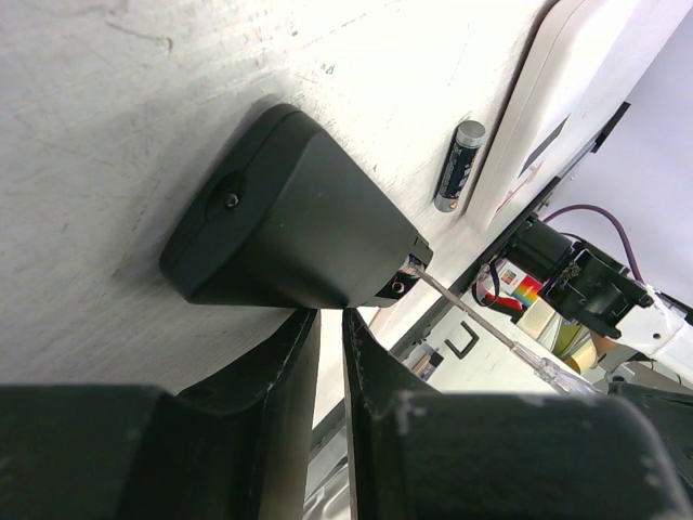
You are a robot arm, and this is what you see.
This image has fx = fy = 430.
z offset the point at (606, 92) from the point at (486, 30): 28.6 cm
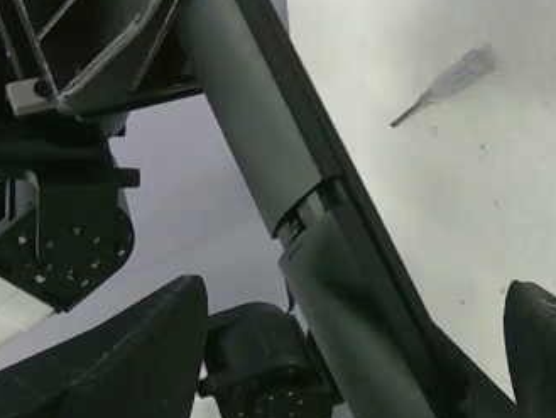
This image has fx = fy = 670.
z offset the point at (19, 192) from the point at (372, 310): 20.2 cm
